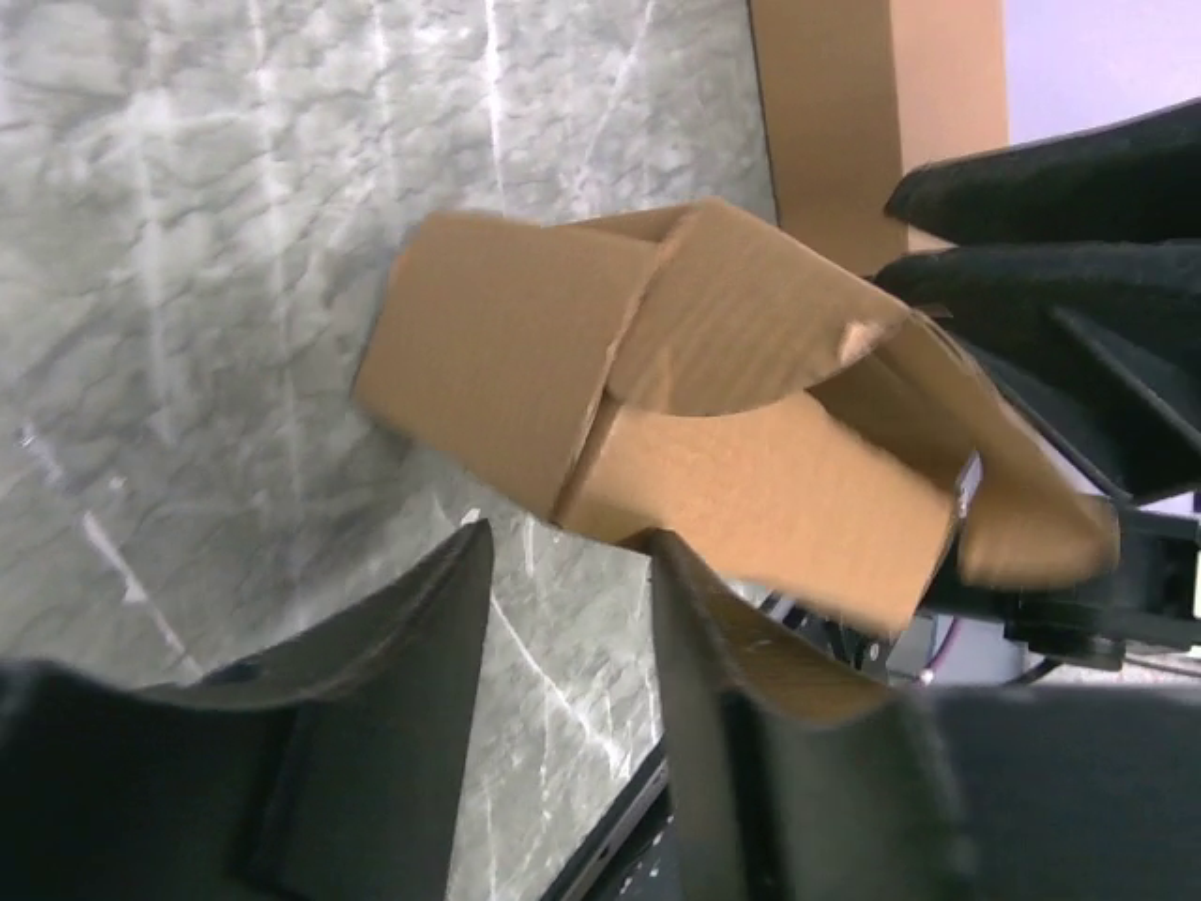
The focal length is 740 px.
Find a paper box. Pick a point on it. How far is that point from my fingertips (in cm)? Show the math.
Where the fingertips would meet: pixel (568, 542), depth ≈ 14.9 cm
Paper box: pixel (672, 370), depth ≈ 13.2 cm
Forward = object depth - fingertip depth = 13.2 - 14.9 = -1.7 cm
Right of the fingertips ≈ 1.9 cm
Down from the fingertips ≈ -3.3 cm
Straight-line distance = √(forward² + right² + down²) = √((-1.7)² + 1.9² + (-3.3)²) = 4.2 cm
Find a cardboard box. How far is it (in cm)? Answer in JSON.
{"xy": [877, 89], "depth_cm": 31.4}
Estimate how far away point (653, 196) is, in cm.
29.0
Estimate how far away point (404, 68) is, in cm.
20.7
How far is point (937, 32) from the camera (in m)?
0.34
